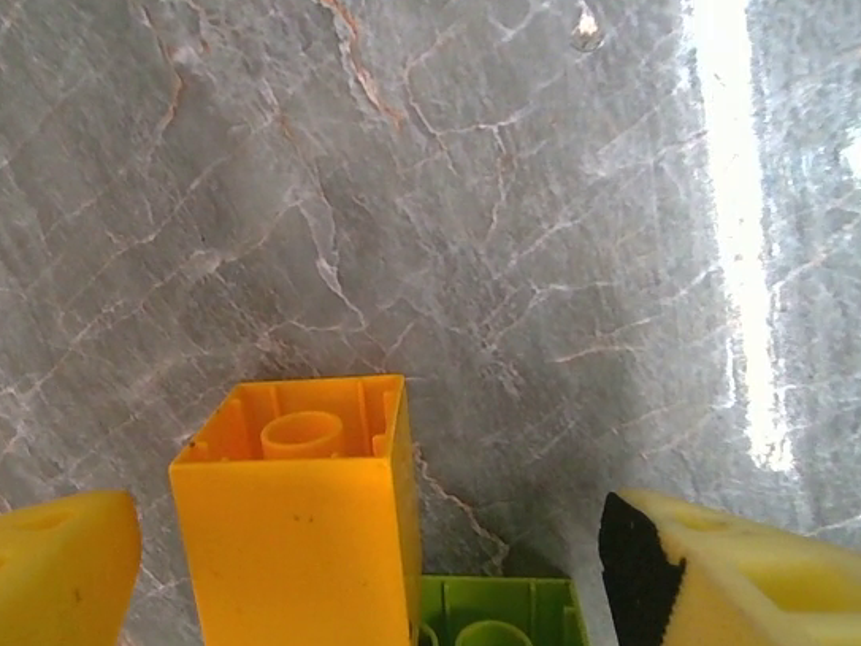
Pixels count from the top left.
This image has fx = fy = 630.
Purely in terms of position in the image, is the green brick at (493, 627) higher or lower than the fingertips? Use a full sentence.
In the image, the green brick at (493, 627) appears lower than the fingertips.
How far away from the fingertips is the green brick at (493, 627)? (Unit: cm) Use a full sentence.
Measured at the fingertips, my distance to the green brick at (493, 627) is 3.7cm.
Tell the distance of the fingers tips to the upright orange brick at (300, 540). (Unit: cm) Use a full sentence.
The gap between the jaw tips and the upright orange brick at (300, 540) is about 1.0cm.
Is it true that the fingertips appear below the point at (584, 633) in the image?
No.
